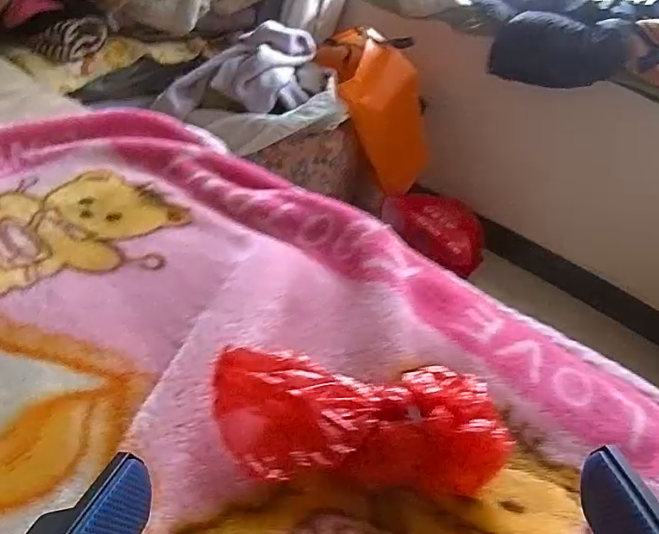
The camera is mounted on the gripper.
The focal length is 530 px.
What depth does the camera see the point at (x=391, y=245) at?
40 cm.
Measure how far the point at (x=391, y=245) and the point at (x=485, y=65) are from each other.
127 cm.
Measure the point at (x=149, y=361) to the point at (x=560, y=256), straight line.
145 cm.
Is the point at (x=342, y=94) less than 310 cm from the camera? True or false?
True.
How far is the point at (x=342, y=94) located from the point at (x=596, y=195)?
76 cm.
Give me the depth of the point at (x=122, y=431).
23 cm.
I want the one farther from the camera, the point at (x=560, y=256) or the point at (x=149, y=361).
The point at (x=560, y=256).
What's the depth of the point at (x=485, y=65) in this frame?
145 cm.
